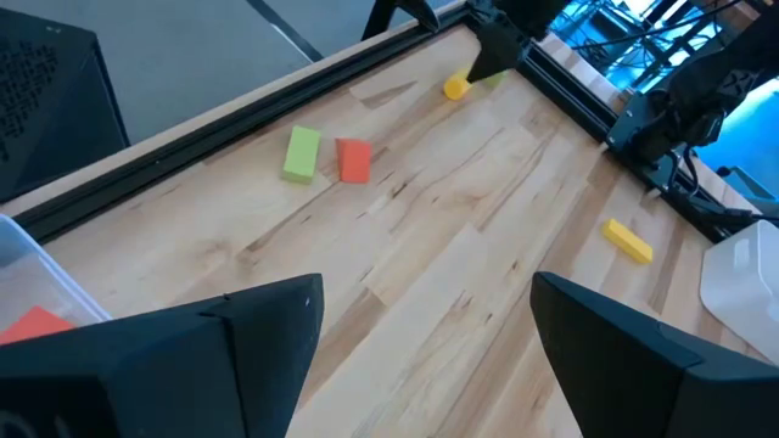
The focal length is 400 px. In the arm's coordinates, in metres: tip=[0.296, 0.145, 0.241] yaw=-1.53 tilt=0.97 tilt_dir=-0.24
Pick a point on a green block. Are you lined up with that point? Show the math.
Green block: at (301, 155)
Spot straight below the gripper: (290, 408)
Error right in the image ~ -0.025 m (measured parallel to the ground, though from here the point appears right of the landing spot)
Error up in the image ~ 0.232 m
Image right, in the arm's axes = (cos(yaw), sin(yaw)) = (cos(-1.53), sin(-1.53)) = (0.041, -0.999)
Image up, in the arm's axes = (-sin(yaw), cos(yaw)) = (0.999, 0.041)
Move = error right * image right + error up * image up = -0.025 * (0.041, -0.999) + 0.232 * (0.999, 0.041) = (0.231, 0.034) m
New position = tip + move = (0.296, 0.145) + (0.231, 0.034) = (0.527, 0.179) m
Length of the move = sqrt(0.231**2 + 0.034**2) = 0.233 m
Lined up (within 0.02 m)? 0.233 >= 0.02, so no
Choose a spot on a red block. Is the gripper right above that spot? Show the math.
Red block: at (353, 159)
Spot straight below the gripper: (290, 408)
Error right in the image ~ 0.030 m
Error up in the image ~ 0.243 m
Image right, in the arm's axes = (cos(yaw), sin(yaw)) = (cos(-1.53), sin(-1.53)) = (0.041, -0.999)
Image up, in the arm's axes = (-sin(yaw), cos(yaw)) = (0.999, 0.041)
Move = error right * image right + error up * image up = 0.030 * (0.041, -0.999) + 0.243 * (0.999, 0.041) = (0.244, -0.020) m
New position = tip + move = (0.296, 0.145) + (0.244, -0.020) = (0.540, 0.125) m
Length of the move = sqrt(0.244**2 + (-0.020)**2) = 0.245 m
Lined up (within 0.02 m)? 0.245 >= 0.02, so no
